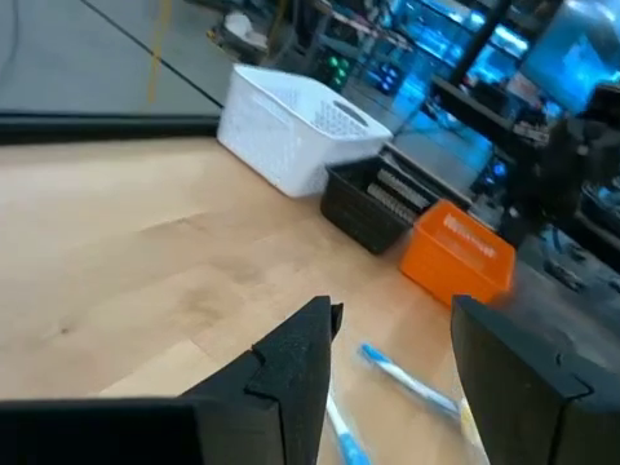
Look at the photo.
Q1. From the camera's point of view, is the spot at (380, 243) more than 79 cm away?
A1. No.

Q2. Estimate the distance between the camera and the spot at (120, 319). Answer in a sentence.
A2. The distance between the lens and the spot at (120, 319) is 24.7 cm.

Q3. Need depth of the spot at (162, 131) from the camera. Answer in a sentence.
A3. Seen from the camera, the spot at (162, 131) lies at a depth of 43.6 cm.

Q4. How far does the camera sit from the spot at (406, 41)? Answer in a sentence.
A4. The scene depth at the spot at (406, 41) is 456.6 cm.

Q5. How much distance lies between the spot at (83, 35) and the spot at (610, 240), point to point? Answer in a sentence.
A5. The vector from the spot at (83, 35) to the spot at (610, 240) has a length of 330.4 cm.

